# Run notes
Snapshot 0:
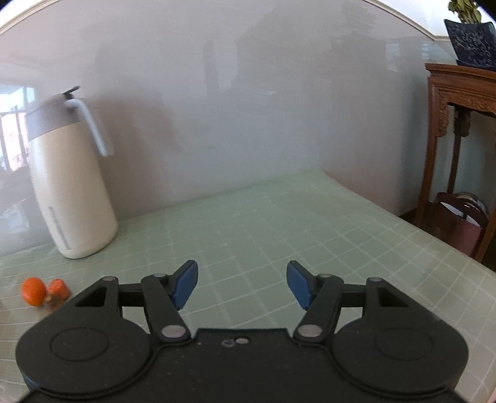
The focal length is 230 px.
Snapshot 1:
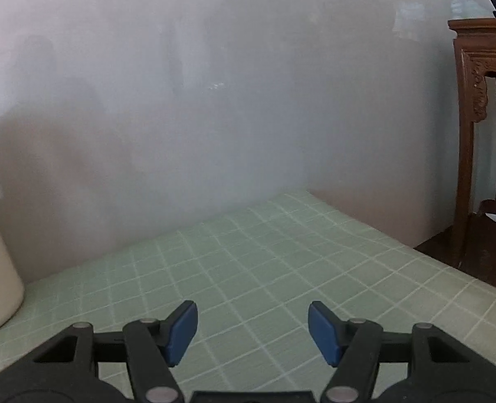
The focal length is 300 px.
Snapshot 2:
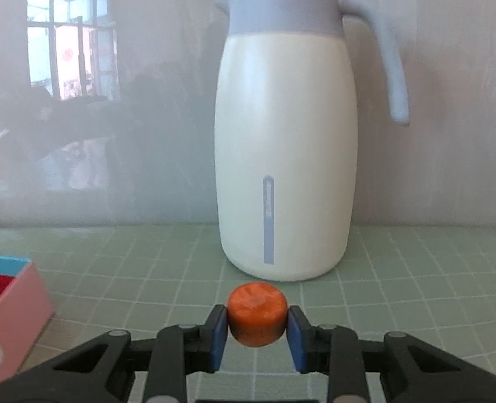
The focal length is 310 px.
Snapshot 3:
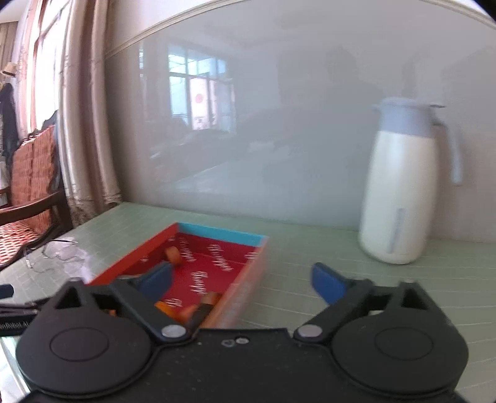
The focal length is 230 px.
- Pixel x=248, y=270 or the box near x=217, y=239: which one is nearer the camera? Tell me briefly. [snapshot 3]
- Pixel x=248, y=270 is nearer the lens.
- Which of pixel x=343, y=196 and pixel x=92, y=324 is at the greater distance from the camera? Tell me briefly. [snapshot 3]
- Pixel x=343, y=196 is the farther one.
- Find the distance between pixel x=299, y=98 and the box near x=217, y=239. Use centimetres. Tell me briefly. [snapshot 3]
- Roughly 31.2 cm in a straight line.
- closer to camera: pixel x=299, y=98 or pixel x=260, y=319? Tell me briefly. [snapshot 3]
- I'd say pixel x=260, y=319.
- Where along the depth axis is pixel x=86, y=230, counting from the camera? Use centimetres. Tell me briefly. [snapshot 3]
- 49.5 cm from the camera.
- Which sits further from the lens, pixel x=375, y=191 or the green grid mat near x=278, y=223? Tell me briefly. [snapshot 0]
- Pixel x=375, y=191 is more distant.
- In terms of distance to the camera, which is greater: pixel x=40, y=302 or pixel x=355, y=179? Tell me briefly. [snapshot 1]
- Pixel x=355, y=179 is more distant.
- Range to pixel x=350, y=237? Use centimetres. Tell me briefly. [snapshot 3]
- Maybe 41.7 cm.
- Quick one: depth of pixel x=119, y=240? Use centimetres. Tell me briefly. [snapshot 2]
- About 36.5 cm from the camera.
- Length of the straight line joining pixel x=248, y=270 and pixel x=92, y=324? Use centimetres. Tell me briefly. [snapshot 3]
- Approximately 22.4 cm.
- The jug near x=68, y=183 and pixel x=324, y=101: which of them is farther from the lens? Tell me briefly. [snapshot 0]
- Pixel x=324, y=101 is further away.
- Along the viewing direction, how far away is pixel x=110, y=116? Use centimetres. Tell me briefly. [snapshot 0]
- Approximately 35.4 cm.
